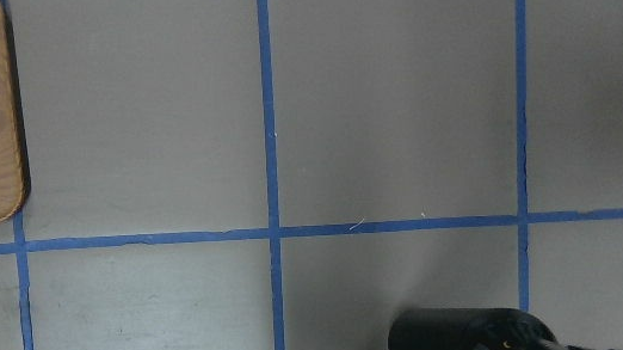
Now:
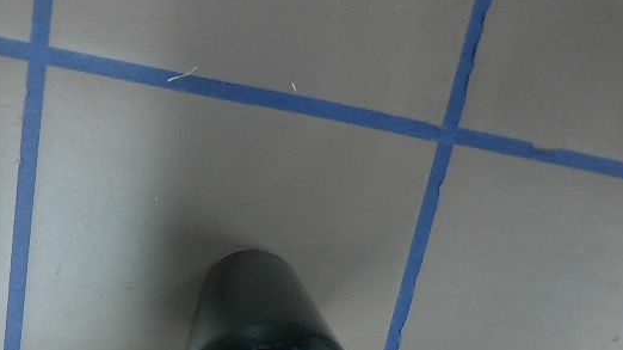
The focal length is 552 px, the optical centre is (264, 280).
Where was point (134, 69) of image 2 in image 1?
[329, 228]
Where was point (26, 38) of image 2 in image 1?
[267, 226]
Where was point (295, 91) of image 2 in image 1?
[424, 217]
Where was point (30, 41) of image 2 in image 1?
[269, 227]
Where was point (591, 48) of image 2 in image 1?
[595, 148]
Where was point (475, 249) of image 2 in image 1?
[560, 283]
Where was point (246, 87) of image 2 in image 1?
[395, 222]
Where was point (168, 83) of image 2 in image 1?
[350, 230]
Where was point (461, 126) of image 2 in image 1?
[529, 211]
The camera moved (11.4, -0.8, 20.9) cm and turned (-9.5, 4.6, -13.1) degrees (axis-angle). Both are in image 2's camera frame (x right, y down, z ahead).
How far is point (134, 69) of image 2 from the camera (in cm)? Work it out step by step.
In image 1: (329, 228)
Lens distortion: small
Corrected for the turn = (329, 228) rotated by (9.5, -4.6, 13.1) degrees = (307, 146)
Disparity in x = 307 - 134 = 173 px
Pixels from centre = 307 - 264 = 43 px
Depth = (focal length * move right - pixels from centre * move ahead) / disparity = (552 * 11.4 - 43 * 20.9) / 173 = (6292.8 - 898.7) / 173 = 5394.1 / 173 = 31.2 cm
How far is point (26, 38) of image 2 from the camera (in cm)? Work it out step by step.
In image 1: (267, 226)
Lens distortion: small
Corrected for the turn = (267, 226) rotated by (9.5, -4.6, 13.1) degrees = (246, 129)
Disparity in x = 246 - 26 = 220 px
Pixels from centre = 246 - 264 = -18 px
Depth = (focal length * move right - pixels from centre * move ahead) / disparity = (552 * 11.4 - (-18) * 20.9) / 220 = (6292.8 - (-376.2)) / 220 = 6669 / 220 = 30.3 cm
